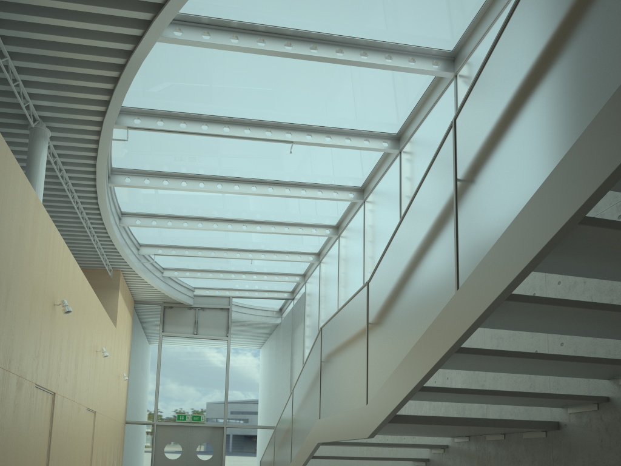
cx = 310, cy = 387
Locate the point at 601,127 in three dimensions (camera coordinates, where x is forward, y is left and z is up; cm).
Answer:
(174, -98, 87)

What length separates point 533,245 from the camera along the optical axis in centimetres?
206

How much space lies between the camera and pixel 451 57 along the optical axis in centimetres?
624

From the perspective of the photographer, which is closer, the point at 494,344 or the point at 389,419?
the point at 389,419

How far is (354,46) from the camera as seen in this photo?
19.6 feet

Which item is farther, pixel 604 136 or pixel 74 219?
pixel 74 219

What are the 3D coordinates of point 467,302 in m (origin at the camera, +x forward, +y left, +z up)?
(2.55, -0.77, 0.42)

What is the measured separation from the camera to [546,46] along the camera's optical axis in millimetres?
2074

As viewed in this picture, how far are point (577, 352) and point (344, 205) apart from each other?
721 centimetres

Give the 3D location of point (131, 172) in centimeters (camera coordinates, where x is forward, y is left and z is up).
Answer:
(862, 299, 359)

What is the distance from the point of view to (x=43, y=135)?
634 centimetres

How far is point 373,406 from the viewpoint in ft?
12.4

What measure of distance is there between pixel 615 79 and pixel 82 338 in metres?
8.32

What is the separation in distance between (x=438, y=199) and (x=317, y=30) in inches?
160

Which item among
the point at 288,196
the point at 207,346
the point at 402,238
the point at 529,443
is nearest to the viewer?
the point at 402,238

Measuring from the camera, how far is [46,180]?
7.83 m

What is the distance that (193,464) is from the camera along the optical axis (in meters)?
14.9

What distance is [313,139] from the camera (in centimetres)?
760

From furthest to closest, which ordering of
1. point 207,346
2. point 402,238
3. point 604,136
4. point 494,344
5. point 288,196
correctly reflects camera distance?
1. point 207,346
2. point 288,196
3. point 494,344
4. point 402,238
5. point 604,136

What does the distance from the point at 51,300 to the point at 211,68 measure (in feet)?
11.4

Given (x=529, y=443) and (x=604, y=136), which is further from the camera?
(x=529, y=443)

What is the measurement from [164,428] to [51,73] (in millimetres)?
10413

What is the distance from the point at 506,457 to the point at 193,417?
11.4m
